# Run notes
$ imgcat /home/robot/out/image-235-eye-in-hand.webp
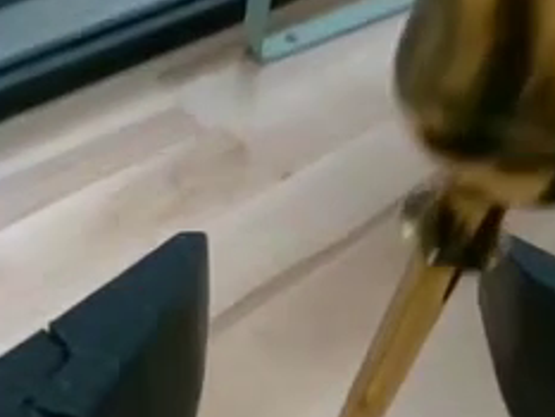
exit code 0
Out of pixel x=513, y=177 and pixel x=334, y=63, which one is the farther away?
pixel x=334, y=63

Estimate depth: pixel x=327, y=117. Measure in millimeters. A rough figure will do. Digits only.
376

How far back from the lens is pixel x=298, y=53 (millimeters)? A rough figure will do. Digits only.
402

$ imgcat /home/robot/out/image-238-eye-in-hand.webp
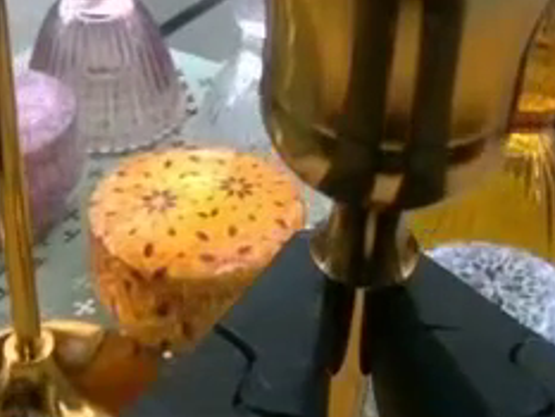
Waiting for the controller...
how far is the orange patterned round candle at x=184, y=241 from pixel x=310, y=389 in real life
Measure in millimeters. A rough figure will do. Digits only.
149

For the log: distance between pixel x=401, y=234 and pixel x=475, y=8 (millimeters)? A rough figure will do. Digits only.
31

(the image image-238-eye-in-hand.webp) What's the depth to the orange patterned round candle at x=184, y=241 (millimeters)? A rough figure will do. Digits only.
214

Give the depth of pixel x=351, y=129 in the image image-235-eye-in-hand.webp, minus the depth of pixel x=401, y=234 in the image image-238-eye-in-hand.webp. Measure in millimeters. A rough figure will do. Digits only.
284

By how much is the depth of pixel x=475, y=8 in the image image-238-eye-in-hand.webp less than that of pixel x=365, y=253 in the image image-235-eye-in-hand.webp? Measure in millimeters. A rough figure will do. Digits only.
264

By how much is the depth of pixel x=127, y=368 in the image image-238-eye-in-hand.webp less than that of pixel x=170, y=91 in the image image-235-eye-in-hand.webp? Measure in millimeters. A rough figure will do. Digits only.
155

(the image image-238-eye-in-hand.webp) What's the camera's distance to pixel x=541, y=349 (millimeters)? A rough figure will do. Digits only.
73

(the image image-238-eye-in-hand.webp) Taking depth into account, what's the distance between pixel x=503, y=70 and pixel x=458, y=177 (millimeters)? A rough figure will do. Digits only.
13

